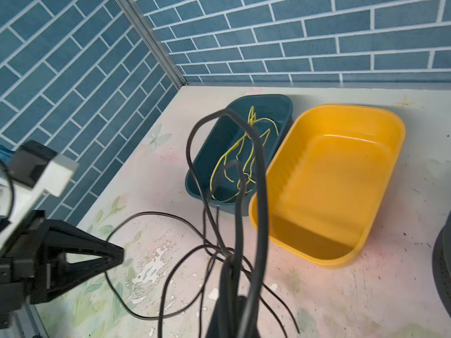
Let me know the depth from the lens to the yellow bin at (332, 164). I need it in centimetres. 41.6 centimetres or so.
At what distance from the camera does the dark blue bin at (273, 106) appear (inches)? Around 19.9 inches.
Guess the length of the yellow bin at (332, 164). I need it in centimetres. around 24.4 centimetres
